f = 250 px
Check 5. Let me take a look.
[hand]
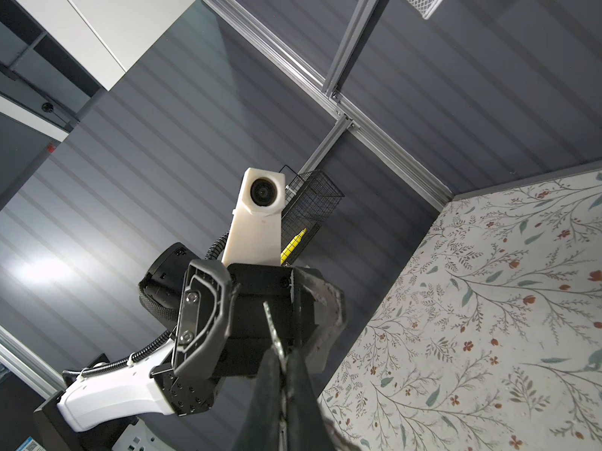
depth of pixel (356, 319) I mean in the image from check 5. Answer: Approx. 74.3 centimetres.
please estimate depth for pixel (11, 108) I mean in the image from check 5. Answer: Approx. 148.7 centimetres.
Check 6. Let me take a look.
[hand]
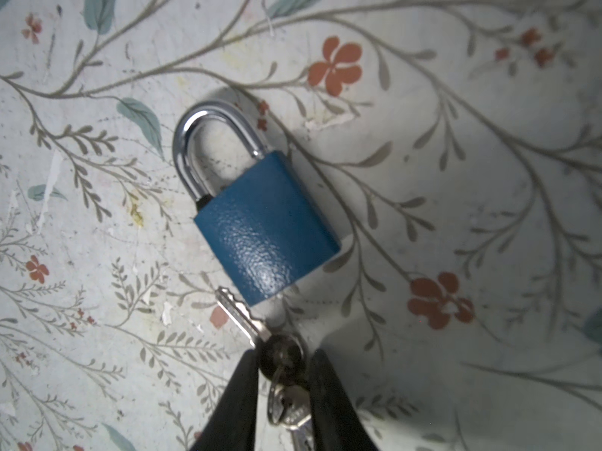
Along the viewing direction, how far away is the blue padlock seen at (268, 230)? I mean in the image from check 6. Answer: Approx. 7.6 centimetres.
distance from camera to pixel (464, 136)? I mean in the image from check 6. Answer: Approx. 7.4 centimetres.
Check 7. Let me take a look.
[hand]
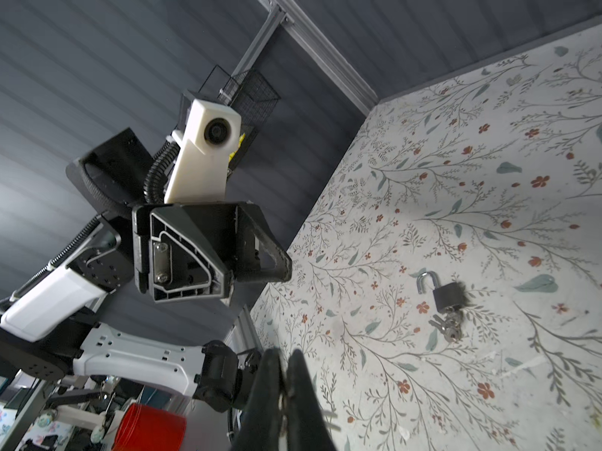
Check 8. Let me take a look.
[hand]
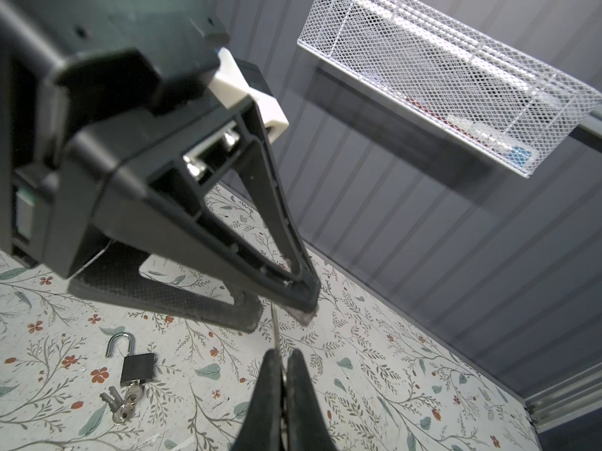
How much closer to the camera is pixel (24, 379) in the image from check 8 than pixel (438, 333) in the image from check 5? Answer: 23.7 centimetres.
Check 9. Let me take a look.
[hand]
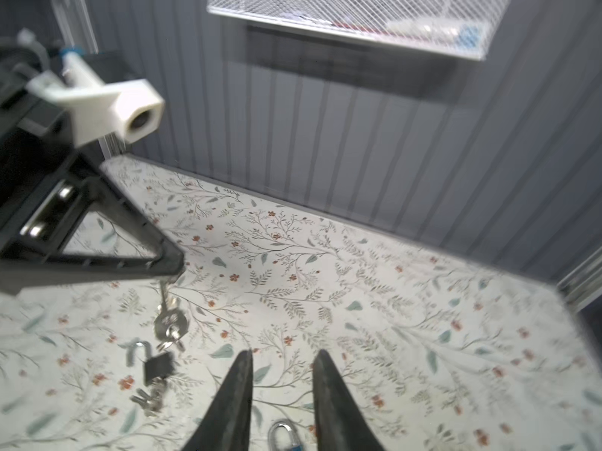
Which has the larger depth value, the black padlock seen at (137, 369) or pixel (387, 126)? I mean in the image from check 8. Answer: Pixel (387, 126).
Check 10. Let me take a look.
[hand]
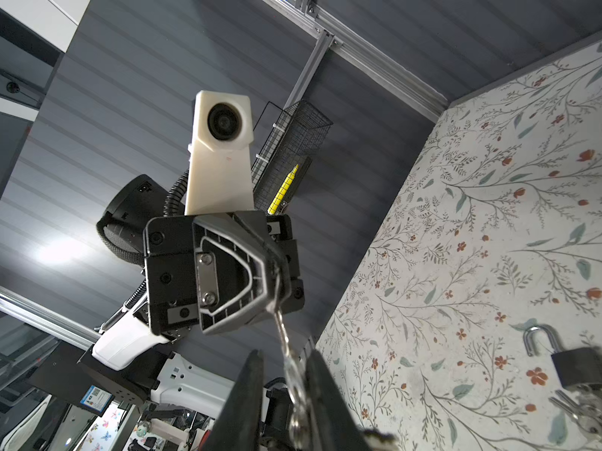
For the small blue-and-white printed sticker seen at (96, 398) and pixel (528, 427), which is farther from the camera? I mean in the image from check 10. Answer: The small blue-and-white printed sticker seen at (96, 398).
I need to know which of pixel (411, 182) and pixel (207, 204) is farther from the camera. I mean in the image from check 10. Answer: Pixel (411, 182).
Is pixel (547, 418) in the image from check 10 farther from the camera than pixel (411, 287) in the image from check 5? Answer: No.
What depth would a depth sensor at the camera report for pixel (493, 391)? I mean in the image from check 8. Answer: Approx. 56.0 centimetres.
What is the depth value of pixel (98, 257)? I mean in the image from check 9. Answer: Approx. 12.4 centimetres.
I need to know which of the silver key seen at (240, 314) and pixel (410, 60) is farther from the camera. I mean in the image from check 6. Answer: The silver key seen at (240, 314).
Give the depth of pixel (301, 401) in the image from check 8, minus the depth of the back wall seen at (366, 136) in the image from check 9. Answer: -46.8 centimetres.
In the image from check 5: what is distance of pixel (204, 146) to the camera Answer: Approx. 70.3 centimetres.
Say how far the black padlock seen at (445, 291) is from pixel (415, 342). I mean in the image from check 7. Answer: Approx. 7.4 centimetres.
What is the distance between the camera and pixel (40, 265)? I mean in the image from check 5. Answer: Approx. 61.5 centimetres.
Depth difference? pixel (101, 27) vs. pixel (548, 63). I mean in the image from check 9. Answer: Approx. 15.6 centimetres.
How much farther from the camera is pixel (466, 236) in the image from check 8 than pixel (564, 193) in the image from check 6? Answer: 46.6 centimetres.
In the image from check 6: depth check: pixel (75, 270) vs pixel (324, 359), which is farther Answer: Pixel (75, 270).
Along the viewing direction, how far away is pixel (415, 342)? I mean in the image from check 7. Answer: Approx. 34.3 centimetres.
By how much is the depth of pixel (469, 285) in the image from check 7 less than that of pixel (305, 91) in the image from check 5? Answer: 43.7 centimetres.
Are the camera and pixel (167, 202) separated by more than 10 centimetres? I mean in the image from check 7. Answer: Yes.
